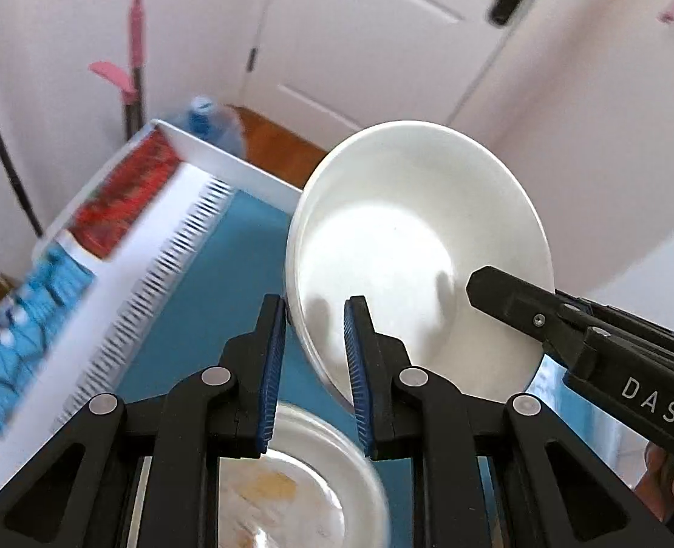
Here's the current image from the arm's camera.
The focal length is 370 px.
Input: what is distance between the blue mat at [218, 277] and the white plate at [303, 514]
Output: 8.9 inches
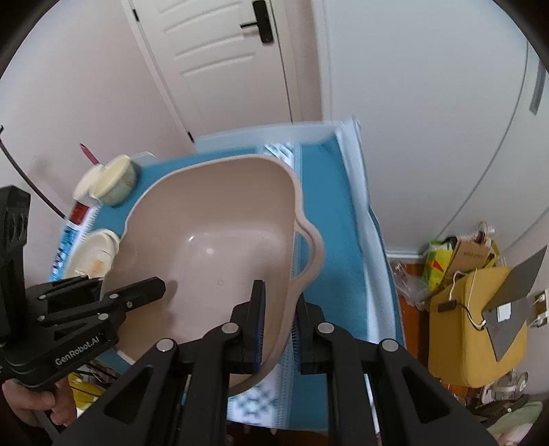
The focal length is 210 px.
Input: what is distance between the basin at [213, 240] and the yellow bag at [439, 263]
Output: 35.1 inches
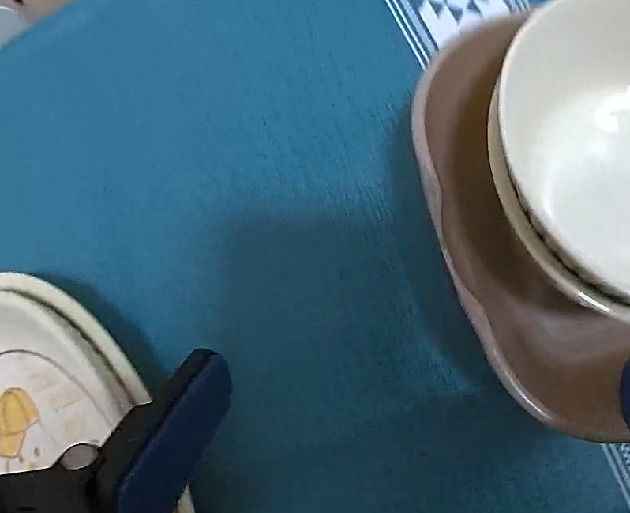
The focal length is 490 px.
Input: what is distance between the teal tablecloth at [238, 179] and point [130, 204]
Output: 2.4 inches
